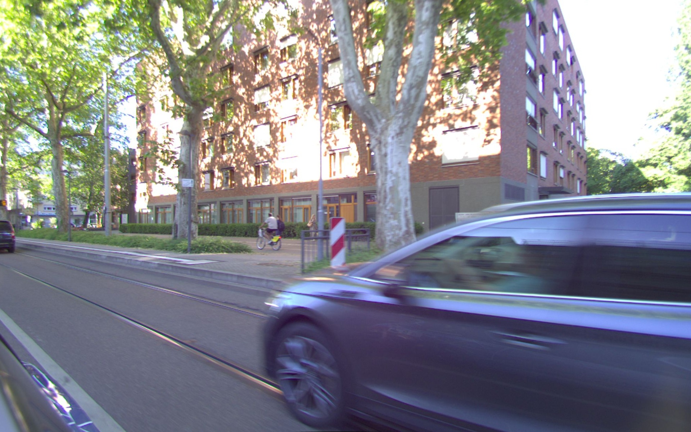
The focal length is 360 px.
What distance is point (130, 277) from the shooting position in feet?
33.1

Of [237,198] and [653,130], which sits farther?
[653,130]

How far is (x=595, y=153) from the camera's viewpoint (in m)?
65.8

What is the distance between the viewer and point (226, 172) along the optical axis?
3254cm

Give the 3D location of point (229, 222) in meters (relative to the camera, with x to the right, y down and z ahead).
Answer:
(-10.18, 0.69, 33.02)

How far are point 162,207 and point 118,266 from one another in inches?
1251

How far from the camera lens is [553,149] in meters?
30.1

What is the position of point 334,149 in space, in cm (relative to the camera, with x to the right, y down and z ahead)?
(-38, -437, 2457)

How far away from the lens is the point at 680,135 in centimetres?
4796

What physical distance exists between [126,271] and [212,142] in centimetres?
2510

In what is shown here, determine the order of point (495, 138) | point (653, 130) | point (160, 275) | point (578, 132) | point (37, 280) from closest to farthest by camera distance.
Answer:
point (160, 275)
point (37, 280)
point (495, 138)
point (578, 132)
point (653, 130)

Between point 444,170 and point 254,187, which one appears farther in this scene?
point 254,187

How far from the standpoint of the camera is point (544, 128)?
27336mm

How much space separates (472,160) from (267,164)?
16417 millimetres

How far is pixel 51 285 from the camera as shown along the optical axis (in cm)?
926

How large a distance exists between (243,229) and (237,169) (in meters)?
6.52

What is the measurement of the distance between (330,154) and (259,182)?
8409mm

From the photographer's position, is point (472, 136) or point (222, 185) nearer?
point (472, 136)

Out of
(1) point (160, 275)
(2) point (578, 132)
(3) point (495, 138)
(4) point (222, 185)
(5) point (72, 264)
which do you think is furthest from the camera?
(2) point (578, 132)

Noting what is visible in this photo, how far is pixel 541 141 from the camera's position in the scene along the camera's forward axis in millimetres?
26175

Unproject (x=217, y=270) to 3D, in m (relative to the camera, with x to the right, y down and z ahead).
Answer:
(-2.98, 1.33, 8.75)

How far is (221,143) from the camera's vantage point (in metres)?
33.4

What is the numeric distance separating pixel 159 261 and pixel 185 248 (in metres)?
3.17
